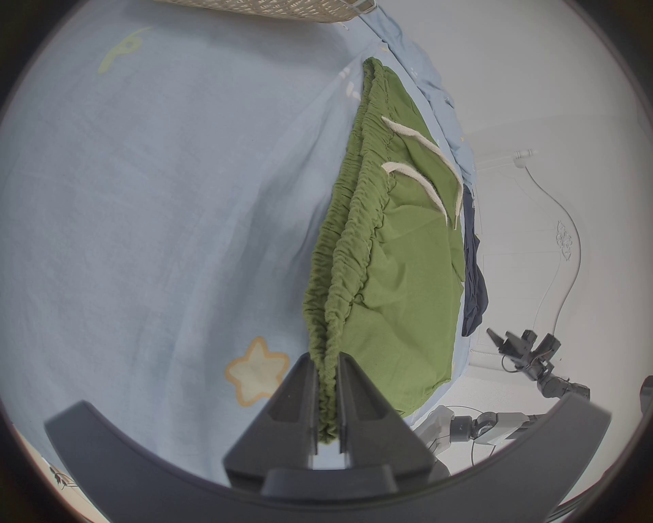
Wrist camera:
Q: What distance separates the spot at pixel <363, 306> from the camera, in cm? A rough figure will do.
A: around 11 cm
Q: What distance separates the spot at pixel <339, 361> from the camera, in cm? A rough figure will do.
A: around 8 cm
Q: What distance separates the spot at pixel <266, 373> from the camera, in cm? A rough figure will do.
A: around 8 cm
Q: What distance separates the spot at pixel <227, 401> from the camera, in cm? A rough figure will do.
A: around 7 cm
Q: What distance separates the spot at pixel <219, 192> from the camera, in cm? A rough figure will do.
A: around 7 cm
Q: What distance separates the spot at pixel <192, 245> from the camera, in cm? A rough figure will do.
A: around 6 cm
